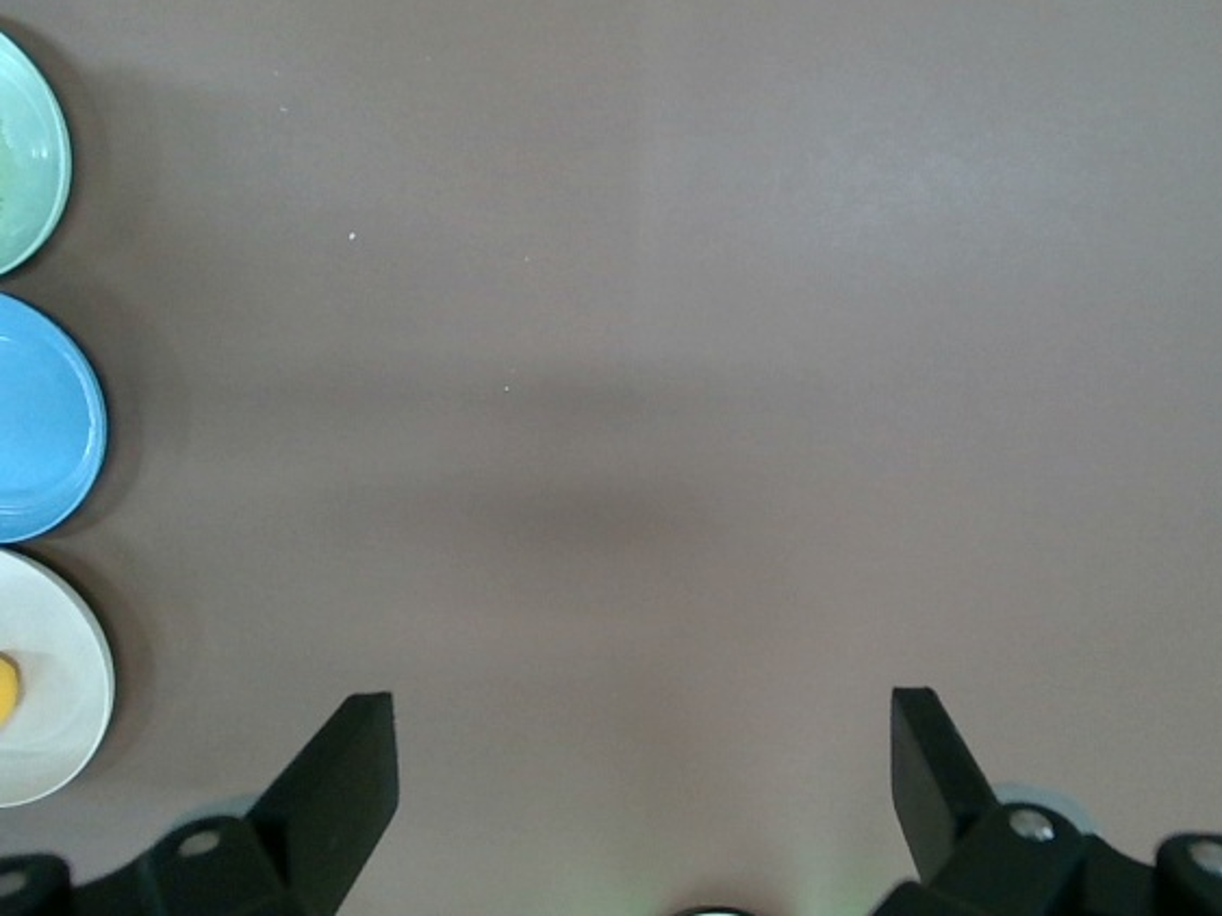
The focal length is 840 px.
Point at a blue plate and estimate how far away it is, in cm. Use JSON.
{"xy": [51, 393], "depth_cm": 64.0}
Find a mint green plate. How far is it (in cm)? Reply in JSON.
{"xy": [35, 150], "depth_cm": 59.9}
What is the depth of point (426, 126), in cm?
60.5
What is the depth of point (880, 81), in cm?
58.1
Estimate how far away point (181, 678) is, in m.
0.69
